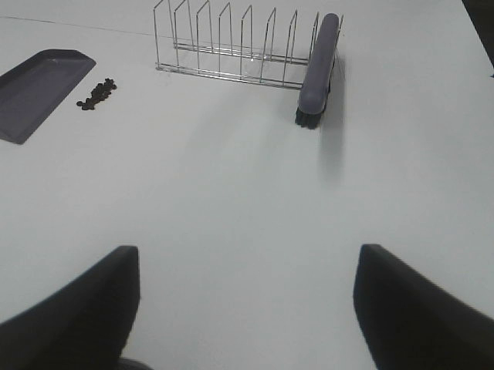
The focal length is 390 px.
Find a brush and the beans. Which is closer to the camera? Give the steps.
Brush: at (316, 69), depth ≈ 51.0 cm
Beans: at (97, 94), depth ≈ 60.0 cm
Depths: 51.0 < 60.0
Closer: brush
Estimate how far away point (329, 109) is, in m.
0.59
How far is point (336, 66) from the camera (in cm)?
68.0
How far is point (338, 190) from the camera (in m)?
0.48
